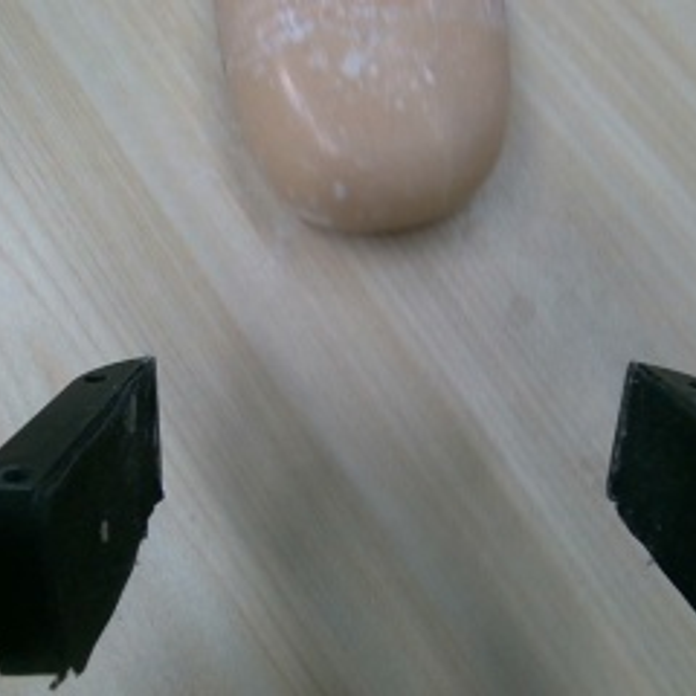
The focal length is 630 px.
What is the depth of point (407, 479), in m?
0.136
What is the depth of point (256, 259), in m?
0.140
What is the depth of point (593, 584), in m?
0.135
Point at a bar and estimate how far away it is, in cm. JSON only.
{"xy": [363, 100], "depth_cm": 11.6}
